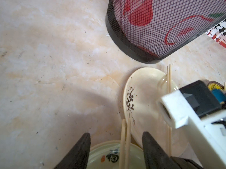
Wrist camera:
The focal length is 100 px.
How far left or right should I steer the arm to line up with the cream flower plate at (140,95) in cm? Reply in plain English. Answer: Best guess: 4.6 cm to the right.
how far ahead of the gripper tips is the cream flower plate at (140,95) along its axis
Use cm. Reply in plain English. Answer: Looks like 8.8 cm.
